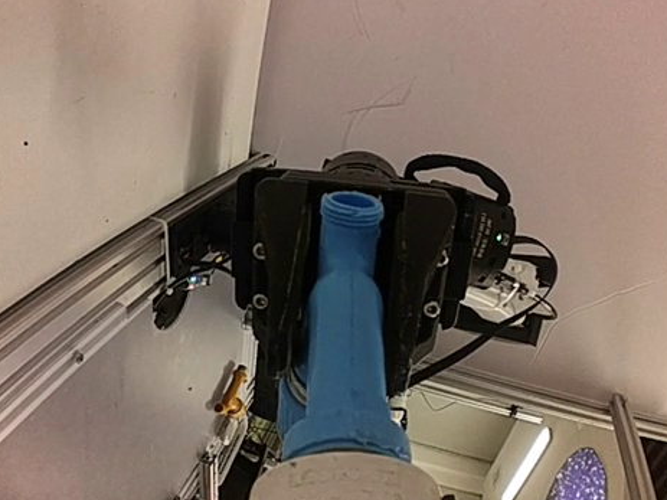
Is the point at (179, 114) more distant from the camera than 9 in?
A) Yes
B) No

A

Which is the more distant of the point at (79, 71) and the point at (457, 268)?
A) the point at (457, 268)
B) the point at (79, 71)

B

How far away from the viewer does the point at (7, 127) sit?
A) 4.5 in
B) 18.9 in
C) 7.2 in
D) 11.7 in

D

